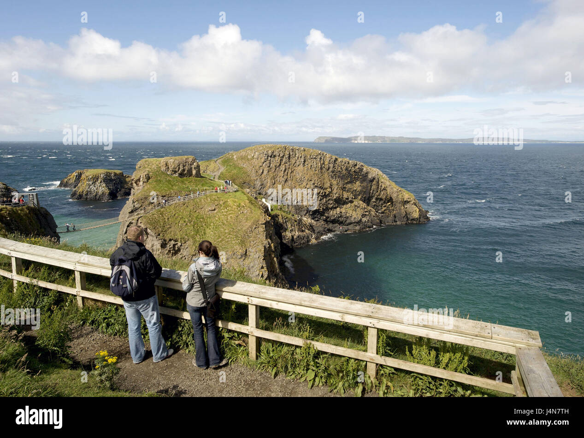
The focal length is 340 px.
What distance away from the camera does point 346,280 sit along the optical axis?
37.4m

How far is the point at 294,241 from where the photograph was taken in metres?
49.0

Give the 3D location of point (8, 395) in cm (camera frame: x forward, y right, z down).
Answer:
(425, -351, 219)

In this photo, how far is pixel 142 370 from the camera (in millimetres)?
6221

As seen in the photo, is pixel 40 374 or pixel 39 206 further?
pixel 39 206

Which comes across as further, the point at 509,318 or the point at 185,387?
the point at 509,318

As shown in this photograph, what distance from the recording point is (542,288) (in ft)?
112

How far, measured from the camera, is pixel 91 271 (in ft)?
23.5

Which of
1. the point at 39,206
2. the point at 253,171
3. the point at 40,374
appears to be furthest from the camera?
the point at 253,171

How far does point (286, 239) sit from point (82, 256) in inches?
1599

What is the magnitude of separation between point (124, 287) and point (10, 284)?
14.8ft

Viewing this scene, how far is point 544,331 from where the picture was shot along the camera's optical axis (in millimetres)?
26773

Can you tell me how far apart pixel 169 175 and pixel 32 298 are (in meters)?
33.8

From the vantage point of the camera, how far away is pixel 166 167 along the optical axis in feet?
133

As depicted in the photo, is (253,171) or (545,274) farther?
(253,171)

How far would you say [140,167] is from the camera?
39.6m

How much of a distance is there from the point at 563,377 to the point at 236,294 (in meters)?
6.60

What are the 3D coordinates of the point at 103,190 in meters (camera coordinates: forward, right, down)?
(78.71, -43.09, -6.51)

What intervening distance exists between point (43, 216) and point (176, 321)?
1784 centimetres

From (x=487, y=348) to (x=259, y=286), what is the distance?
3817mm

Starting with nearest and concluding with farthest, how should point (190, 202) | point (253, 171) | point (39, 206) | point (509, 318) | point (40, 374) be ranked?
point (40, 374)
point (39, 206)
point (509, 318)
point (190, 202)
point (253, 171)

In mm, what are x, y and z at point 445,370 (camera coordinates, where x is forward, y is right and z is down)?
(5234, 2331, 2306)

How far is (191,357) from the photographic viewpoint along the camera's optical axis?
661 centimetres
